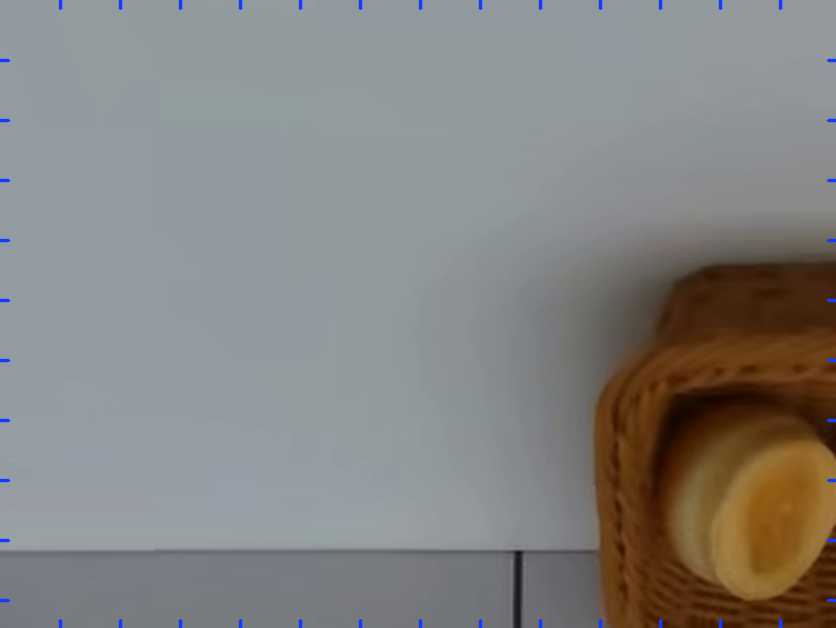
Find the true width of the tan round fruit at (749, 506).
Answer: 7.0 cm
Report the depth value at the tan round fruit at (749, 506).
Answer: 54.8 cm
